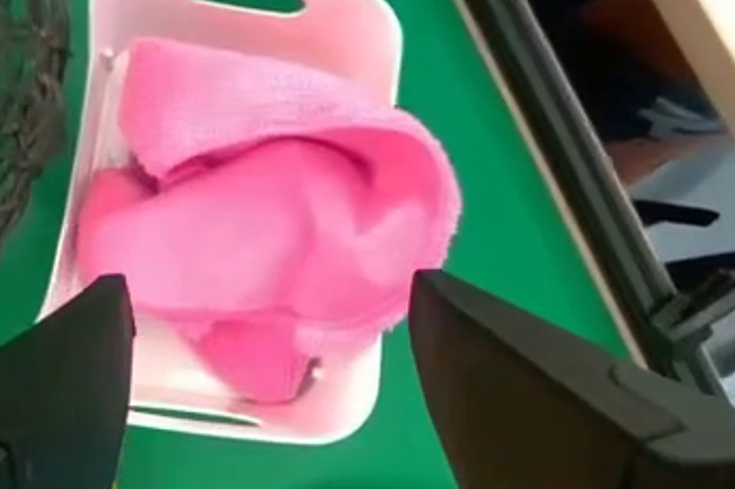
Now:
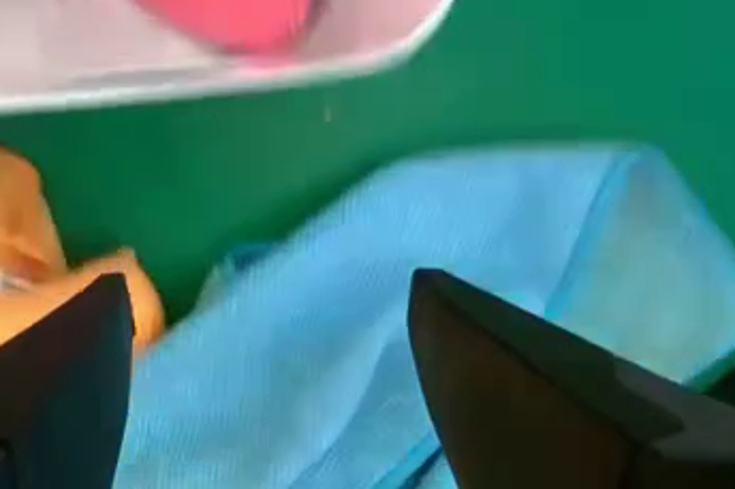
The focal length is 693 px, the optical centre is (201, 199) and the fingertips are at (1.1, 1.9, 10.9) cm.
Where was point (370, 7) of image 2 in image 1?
[327, 405]
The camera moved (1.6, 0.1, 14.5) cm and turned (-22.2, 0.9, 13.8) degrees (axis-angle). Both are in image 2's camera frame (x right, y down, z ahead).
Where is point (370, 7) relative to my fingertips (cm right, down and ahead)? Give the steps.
Same point in image 1: (327, 405)
Lens distortion: small
Without the rotation = (327, 405) rotated by (22.2, -0.9, -13.8) degrees = (324, 99)
Disparity in y = 99 - 7 = 92 px
Pixels from centre = 99 - 199 = -100 px
Depth = (focal length * move down - pixels from centre * move ahead) / disparity = (693 * 0.1 - (-100) * 14.5) / 92 = (69.3 - (-1450)) / 92 = 1519.3 / 92 = 16.5 cm
Right of the camera = (x - centre x) * depth / focal length = (370 - 201) * 16.5 / 693 = 4.0 cm
Down from the camera = (y - centre y) * depth / focal length = (7 - 199) * 16.5 / 693 = -4.6 cm
Offset = (right, down, depth) - fingertips = (4.0, -4.6, 16.5) - (1.1, 1.9, 10.9) = (2.9, -6.5, 5.6) cm
If I closed now, would that point be between the fingertips? no
